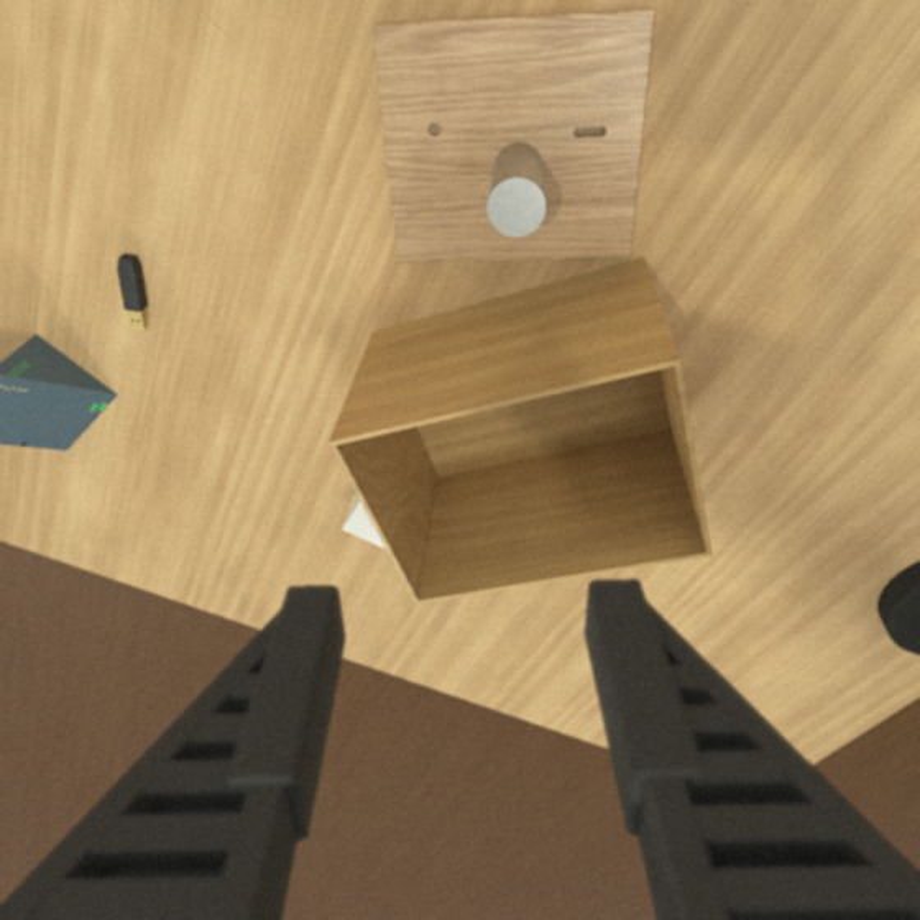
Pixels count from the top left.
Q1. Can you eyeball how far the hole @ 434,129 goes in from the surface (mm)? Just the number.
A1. 4

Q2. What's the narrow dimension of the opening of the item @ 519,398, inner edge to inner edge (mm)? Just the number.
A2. 105

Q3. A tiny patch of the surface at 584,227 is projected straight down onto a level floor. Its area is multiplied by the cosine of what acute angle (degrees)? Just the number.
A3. 0

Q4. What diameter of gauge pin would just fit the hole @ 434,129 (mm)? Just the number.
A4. 6

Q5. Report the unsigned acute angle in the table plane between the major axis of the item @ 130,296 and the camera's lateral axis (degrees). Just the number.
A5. 83

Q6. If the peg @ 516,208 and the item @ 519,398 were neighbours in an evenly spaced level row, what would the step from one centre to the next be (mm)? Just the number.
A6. 120

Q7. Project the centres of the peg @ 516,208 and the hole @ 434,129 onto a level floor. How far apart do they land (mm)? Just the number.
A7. 42

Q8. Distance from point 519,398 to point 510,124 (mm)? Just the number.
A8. 129

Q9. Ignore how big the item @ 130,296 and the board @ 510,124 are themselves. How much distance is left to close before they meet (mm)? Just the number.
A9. 142

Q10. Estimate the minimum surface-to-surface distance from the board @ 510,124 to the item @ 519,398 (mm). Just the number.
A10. 5

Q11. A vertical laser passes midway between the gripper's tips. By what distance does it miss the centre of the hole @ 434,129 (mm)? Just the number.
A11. 35

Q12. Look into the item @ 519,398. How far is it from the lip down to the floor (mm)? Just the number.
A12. 104

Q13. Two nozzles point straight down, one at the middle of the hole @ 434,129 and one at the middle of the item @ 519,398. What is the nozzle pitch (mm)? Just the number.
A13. 145

